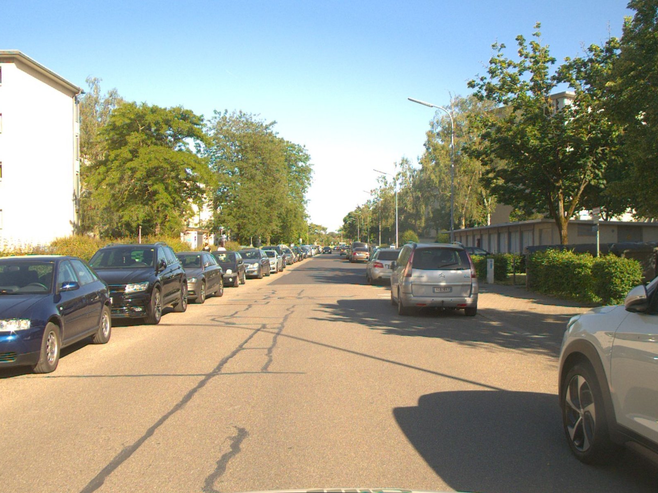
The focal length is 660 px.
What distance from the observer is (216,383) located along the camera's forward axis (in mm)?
7386

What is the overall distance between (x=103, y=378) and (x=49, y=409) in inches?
56.4

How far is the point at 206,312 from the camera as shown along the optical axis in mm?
15943

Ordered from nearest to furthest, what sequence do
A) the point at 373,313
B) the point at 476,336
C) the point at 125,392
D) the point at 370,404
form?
the point at 370,404 < the point at 125,392 < the point at 476,336 < the point at 373,313

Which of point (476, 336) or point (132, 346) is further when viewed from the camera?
point (476, 336)

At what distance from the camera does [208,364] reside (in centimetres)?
854

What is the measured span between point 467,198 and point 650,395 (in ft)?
217

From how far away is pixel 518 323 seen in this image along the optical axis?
13.4 metres

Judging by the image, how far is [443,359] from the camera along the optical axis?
30.0ft

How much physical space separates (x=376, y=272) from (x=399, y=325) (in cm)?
1404

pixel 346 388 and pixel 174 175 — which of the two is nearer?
pixel 346 388

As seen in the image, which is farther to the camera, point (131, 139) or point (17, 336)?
point (131, 139)

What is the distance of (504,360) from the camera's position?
906 cm

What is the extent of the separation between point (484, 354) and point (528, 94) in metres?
24.2

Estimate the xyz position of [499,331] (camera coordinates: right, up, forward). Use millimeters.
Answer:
(3144, -1494, 12263)

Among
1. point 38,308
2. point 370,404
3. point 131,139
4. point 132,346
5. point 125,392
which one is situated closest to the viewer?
point 370,404

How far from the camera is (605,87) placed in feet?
61.9

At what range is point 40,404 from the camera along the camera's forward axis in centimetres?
659

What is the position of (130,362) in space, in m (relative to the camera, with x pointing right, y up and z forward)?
(-2.64, -1.48, 8.82)

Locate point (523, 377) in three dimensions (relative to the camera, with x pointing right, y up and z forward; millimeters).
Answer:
(2313, -1486, 7936)

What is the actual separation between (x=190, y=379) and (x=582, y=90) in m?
25.2

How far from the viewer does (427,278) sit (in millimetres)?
14694

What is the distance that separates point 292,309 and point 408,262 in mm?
3012
